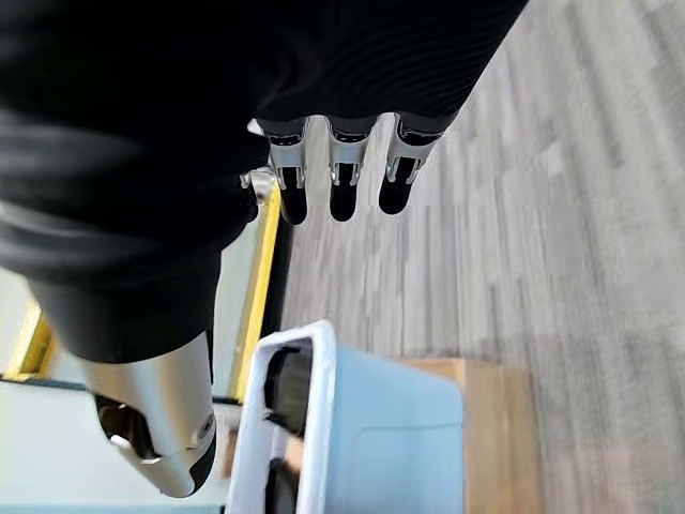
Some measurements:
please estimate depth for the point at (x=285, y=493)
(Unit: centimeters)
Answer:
55.2 cm.
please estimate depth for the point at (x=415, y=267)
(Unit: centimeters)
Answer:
97.9 cm.
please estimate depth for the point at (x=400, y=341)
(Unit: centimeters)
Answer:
97.3 cm.
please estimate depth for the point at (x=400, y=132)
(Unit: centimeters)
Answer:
12.9 cm.
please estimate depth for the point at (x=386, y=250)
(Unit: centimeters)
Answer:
113.5 cm.
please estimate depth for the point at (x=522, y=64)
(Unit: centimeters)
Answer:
79.5 cm.
